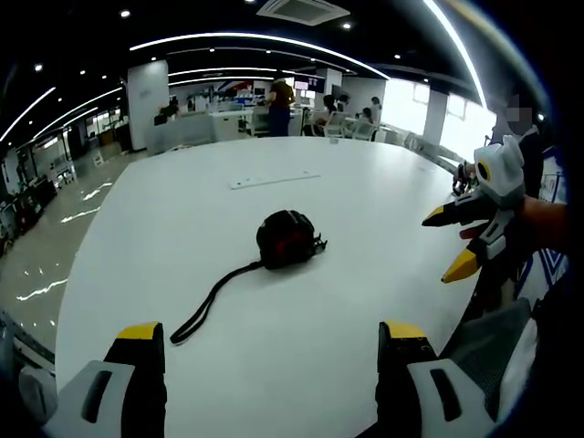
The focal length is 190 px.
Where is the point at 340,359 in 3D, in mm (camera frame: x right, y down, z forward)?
(76, 162, 196)

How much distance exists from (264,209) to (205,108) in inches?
217.96

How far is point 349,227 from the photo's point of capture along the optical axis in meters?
0.409

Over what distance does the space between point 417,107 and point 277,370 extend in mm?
6183

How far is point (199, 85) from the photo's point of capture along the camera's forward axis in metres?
4.638

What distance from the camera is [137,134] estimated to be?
11.795 feet

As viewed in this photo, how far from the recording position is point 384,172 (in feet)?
2.507

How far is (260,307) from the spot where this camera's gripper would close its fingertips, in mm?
152

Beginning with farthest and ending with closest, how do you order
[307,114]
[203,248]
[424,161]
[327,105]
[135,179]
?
[307,114] > [327,105] > [424,161] > [135,179] > [203,248]

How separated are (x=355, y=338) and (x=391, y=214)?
371mm

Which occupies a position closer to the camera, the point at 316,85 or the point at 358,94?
the point at 316,85

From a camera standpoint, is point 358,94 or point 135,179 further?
point 358,94

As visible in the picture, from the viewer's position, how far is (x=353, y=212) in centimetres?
46.2

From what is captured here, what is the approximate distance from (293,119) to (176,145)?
300.9 centimetres

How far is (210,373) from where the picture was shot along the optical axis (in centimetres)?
17.5

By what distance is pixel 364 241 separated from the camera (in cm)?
37.7

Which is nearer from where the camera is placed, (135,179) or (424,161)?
(135,179)

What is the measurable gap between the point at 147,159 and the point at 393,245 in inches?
43.34

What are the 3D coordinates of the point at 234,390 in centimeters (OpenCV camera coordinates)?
(-5.3, 18.2, 16.2)

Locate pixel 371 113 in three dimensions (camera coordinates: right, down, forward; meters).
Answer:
(1.959, -2.505, 3.274)

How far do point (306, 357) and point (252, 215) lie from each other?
0.305 meters

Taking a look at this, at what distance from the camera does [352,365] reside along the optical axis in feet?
0.620

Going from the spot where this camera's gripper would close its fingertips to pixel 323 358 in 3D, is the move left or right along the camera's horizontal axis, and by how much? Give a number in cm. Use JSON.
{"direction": "right", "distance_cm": 5.0}

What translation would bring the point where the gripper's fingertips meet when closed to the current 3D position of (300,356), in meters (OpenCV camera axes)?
(0.021, 0.096, 0.086)

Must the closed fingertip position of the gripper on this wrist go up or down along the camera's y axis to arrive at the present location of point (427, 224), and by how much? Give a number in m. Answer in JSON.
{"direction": "up", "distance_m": 0.069}

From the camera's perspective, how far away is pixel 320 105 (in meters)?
3.269

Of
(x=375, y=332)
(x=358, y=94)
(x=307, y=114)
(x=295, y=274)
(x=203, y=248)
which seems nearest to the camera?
(x=375, y=332)
